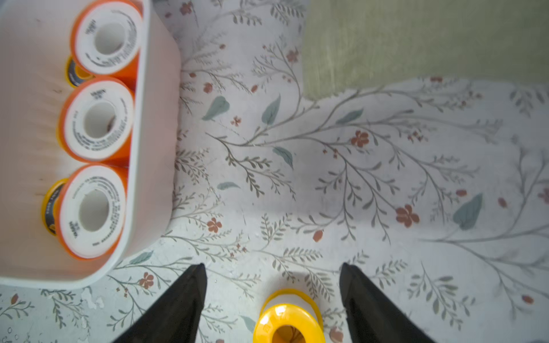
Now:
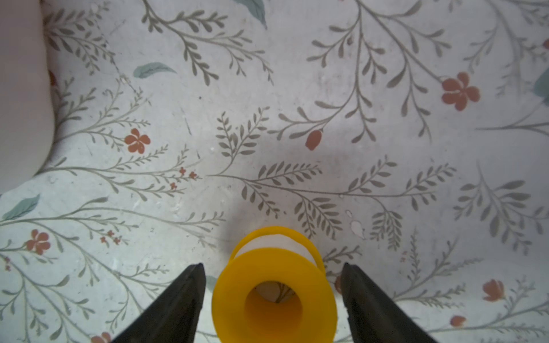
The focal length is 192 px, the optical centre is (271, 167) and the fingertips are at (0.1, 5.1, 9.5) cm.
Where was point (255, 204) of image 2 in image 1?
[280, 272]
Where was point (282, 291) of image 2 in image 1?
[294, 334]
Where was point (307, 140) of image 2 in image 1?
[314, 235]
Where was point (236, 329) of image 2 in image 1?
out of view
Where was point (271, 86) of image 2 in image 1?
[294, 201]
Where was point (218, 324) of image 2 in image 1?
out of view
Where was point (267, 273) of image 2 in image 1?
[285, 319]
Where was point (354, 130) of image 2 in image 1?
[342, 232]
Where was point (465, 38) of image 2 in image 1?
[408, 185]
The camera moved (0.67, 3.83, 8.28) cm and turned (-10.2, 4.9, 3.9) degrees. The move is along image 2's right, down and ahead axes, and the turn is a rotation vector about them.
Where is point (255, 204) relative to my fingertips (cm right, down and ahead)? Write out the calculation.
Match in image 1: (280, 272)
Lens distortion: small, but non-square pixels can throw off triangulation
Depth: about 11.2 cm
Right of the camera: about -1.0 cm
Down from the camera: about 2.0 cm
Offset = (right, down, depth) - fingertips = (-1.0, 2.0, 11.2) - (0.1, 5.1, 9.5) = (-1.1, -3.1, 1.7) cm
Between the fingers? no
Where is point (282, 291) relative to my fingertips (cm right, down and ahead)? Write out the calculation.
Match in image 1: (294, 334)
Lens distortion: small, but non-square pixels can throw off triangulation
Depth: about 11.3 cm
Right of the camera: about 0.6 cm
Down from the camera: about 6.8 cm
Offset = (right, down, depth) - fingertips = (0.6, 6.8, 11.3) - (0.1, 5.1, 9.5) = (0.5, 1.7, 1.8) cm
Between the fingers? no
